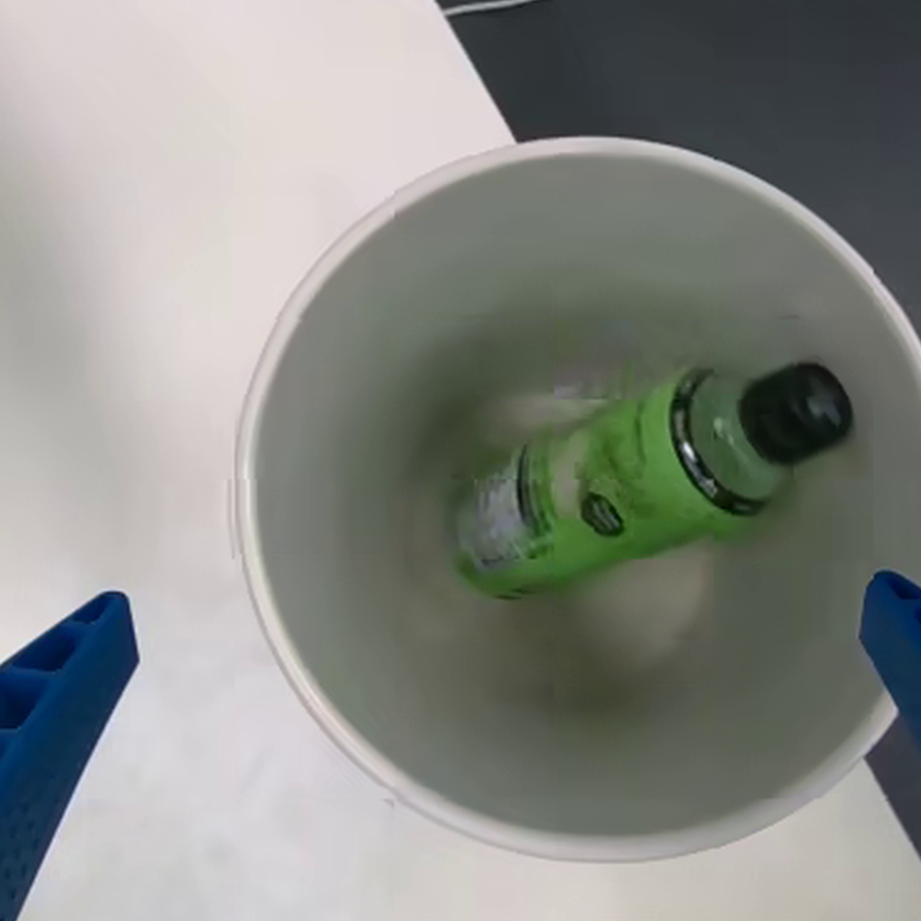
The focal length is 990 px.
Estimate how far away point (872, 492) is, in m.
0.319
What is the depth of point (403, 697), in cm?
33.0
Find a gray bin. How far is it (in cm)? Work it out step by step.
Pixel: (313, 620)
Edges: (436, 816), (754, 180)
Span in the image = √((754 - 436)² + (816 - 180)²) = 711 px
Actual span ≈ 20.7 cm
Distance from the camera = focal length × actual span / span in the image = 990 × 20.7 / 711 = 28.8 cm
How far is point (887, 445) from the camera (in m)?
0.311
